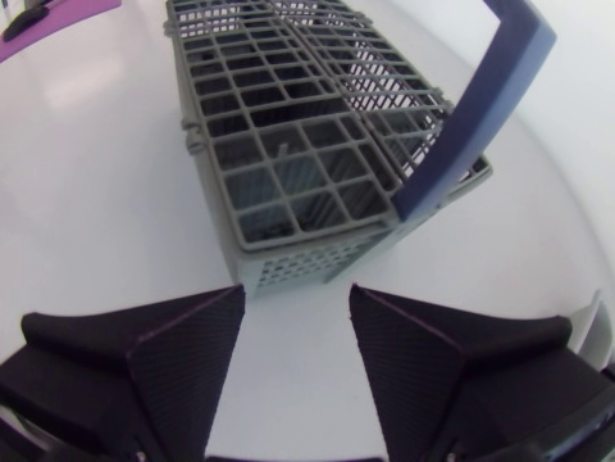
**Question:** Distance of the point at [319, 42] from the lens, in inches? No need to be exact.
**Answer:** 7 inches

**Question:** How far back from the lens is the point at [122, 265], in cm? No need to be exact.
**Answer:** 19 centimeters

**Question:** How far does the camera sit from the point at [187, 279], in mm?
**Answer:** 198 millimeters

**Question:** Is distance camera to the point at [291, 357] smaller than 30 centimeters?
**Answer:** Yes

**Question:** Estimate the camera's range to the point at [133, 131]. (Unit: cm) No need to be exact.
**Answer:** 24 centimeters

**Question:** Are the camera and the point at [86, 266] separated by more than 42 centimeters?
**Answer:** No

